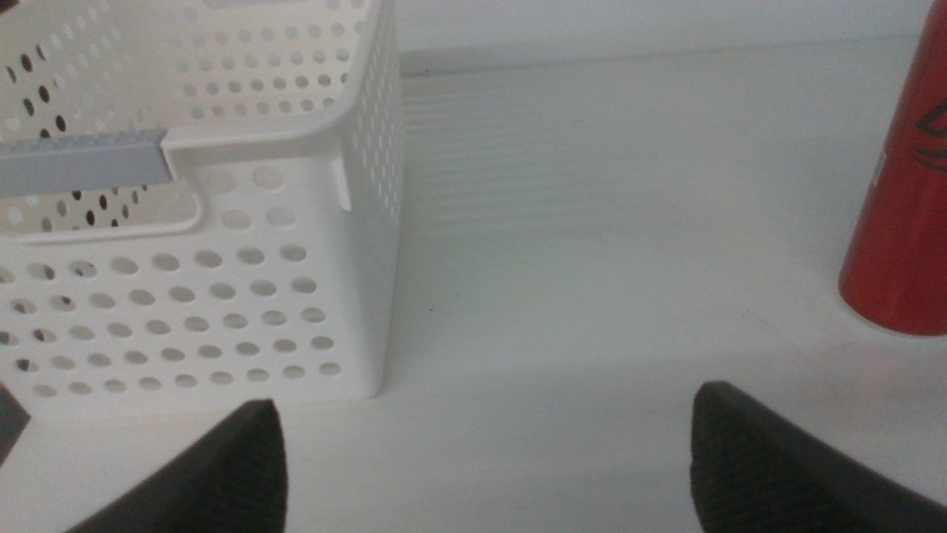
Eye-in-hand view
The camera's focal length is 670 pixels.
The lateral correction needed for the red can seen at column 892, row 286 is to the right.
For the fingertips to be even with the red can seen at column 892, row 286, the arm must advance 171 mm.
